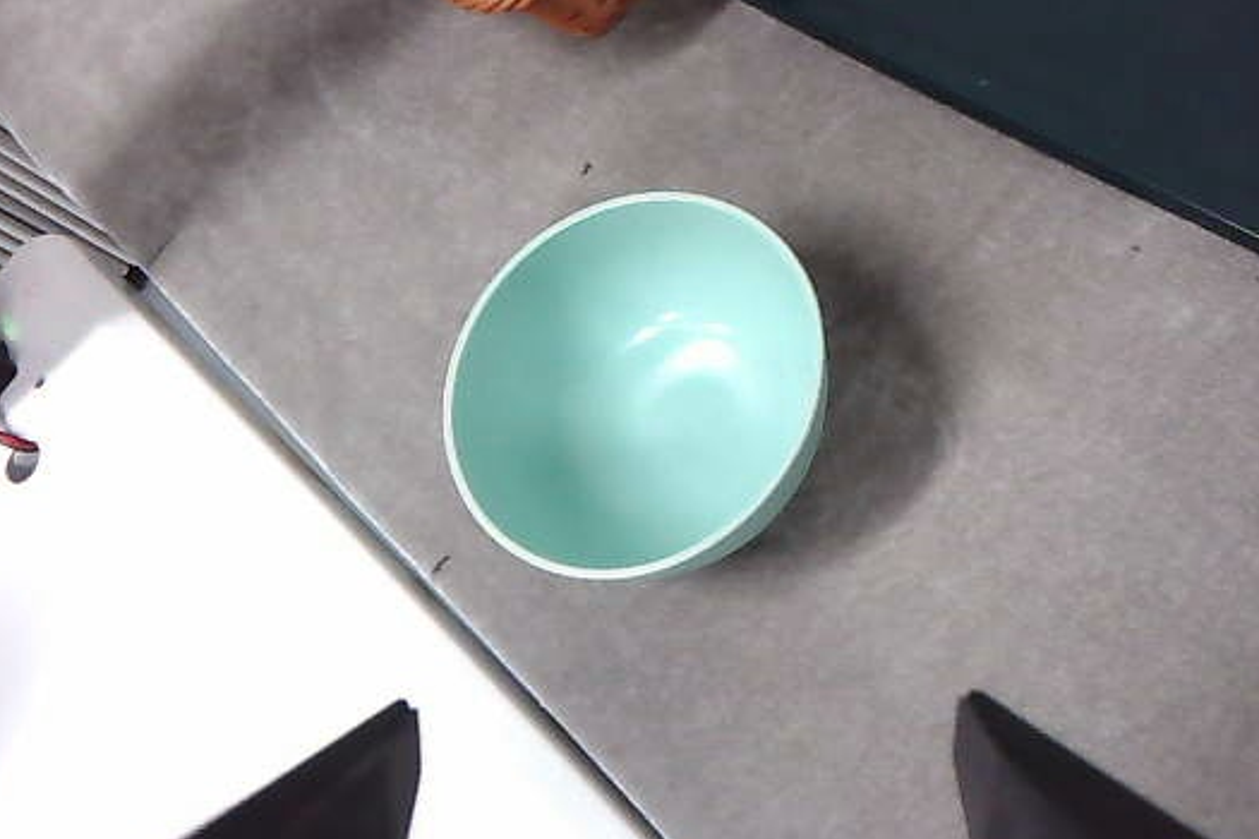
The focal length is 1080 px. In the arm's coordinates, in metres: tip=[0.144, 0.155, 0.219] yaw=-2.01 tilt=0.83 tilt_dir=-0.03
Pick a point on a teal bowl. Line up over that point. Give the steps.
Teal bowl: pixel (634, 384)
Going straight down, the gripper lands at: (976, 832)
Gap right in the picture ≈ -0.099 m
Gap up in the picture ≈ 0.146 m
Picture right, in the arm's axes = (cos(yaw), sin(yaw)) = (cos(-2.01), sin(-2.01)) = (-0.425, -0.905)
Picture up, in the arm's axes = (-sin(yaw), cos(yaw)) = (0.905, -0.425)
Move = gap right × picture right + gap up × picture up = -0.099 × (-0.425, -0.905) + 0.146 × (0.905, -0.425) = (0.174, 0.028) m
Target = tip + move = (0.144, 0.155) + (0.174, 0.028) = (0.318, 0.183) m
Distance to move = √(0.174² + 0.028²) = 0.176 m
Lined up before the move (within 0.02 m)? 0.176 ≥ 0.02, so no
